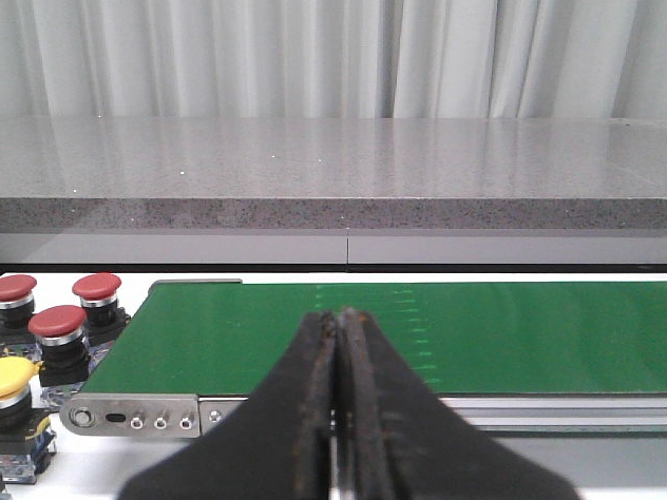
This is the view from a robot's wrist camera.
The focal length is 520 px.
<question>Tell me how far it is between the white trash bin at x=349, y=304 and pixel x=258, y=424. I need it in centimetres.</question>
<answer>I don't see the white trash bin anywhere in the frame.</answer>
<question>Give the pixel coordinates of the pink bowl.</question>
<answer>I'd need a view that shows the pink bowl, and this one doesn't.</answer>
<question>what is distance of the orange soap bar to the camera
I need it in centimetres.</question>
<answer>I don't see any orange soap bar in this image.</answer>
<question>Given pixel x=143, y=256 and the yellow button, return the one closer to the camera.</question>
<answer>the yellow button</answer>
